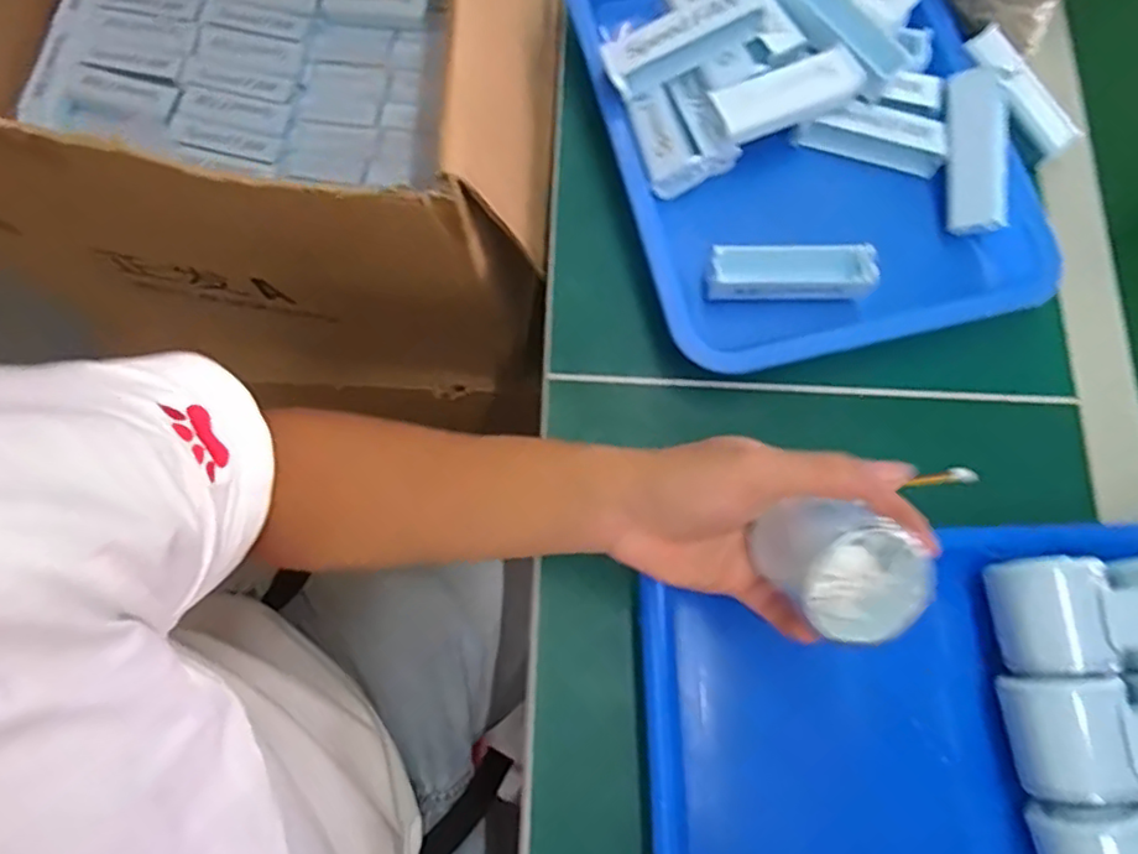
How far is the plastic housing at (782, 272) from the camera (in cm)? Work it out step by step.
Endpoints: (705, 272), (879, 271)
Actual size ≈ 11.2 cm
Apparent size = √((879 - 705)² + (272 - 271)²) = 174 px
Focal length ≈ 710 px
Depth = focal length · actual size / apparent size = 710 · 11.2 / 174 = 45.7 cm
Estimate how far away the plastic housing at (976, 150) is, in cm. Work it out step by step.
Endpoints: (976, 66), (976, 233)
Actual size ≈ 11.1 cm
Apparent size = 233 - 66 = 167 px
Depth = focal length · actual size / apparent size = 710 · 11.1 / 167 = 47.2 cm
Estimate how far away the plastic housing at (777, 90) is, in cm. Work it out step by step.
Endpoints: (720, 121), (864, 70)
Actual size ≈ 10.0 cm
Apparent size = √((864 - 720)² + (121 - 70)²) = 153 px
Depth = focal length · actual size / apparent size = 710 · 10.0 / 153 = 46.4 cm
